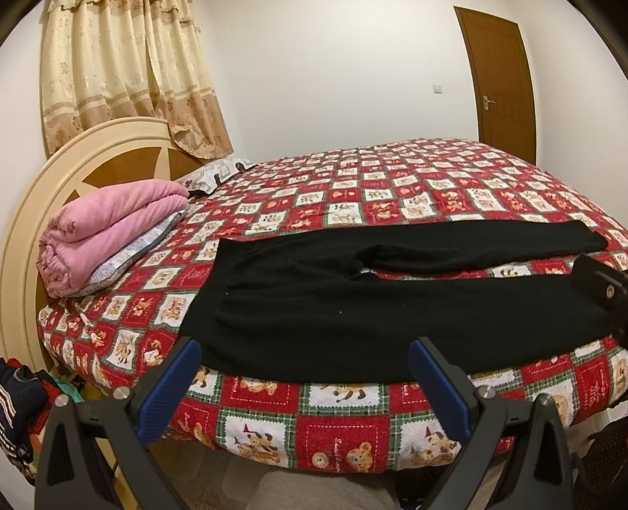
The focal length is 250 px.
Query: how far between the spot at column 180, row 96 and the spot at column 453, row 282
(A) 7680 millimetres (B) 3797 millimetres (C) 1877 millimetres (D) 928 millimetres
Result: (C)
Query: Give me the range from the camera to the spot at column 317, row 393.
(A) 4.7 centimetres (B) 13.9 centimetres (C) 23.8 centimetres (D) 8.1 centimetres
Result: (C)
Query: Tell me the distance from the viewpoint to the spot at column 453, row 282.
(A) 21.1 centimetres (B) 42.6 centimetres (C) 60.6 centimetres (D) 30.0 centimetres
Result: (D)
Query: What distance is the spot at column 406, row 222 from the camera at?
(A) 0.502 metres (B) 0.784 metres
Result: (A)
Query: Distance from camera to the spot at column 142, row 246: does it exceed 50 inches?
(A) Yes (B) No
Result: (B)
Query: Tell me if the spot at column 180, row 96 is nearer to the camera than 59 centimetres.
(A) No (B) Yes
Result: (A)
